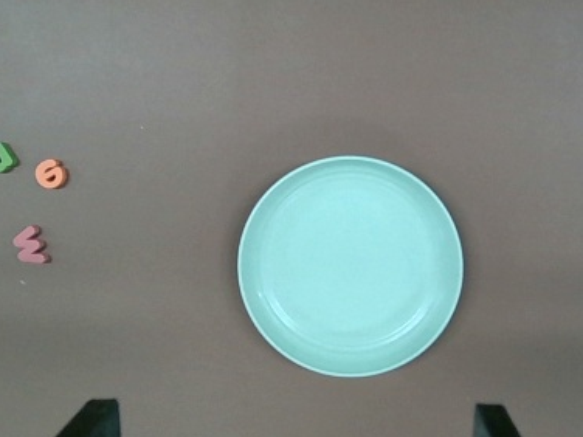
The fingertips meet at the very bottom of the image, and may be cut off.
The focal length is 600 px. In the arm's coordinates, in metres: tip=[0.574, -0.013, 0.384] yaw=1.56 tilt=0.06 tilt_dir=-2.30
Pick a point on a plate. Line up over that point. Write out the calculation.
Plate: at (349, 250)
Spot straight below the gripper: (344, 232)
Error right in the image ≈ 0.004 m
Error up in the image ≈ -0.016 m
Image right, in the arm's axes = (cos(yaw), sin(yaw)) = (cos(1.56), sin(1.56)) = (0.011, 1.000)
Image up, in the arm's axes = (-sin(yaw), cos(yaw)) = (-1.000, 0.011)
Move = error right * image right + error up * image up = 0.004 * (0.011, 1.000) + (-0.016) * (-1.000, 0.011) = (0.016, 0.004) m
Goal = tip + move = (0.574, -0.013) + (0.016, 0.004) = (0.590, -0.009) m
Distance to move = sqrt(0.016^2 + 0.004^2) = 0.016 m
Lined up before moving (within 0.02 m)? 0.016 < 0.02, so yes
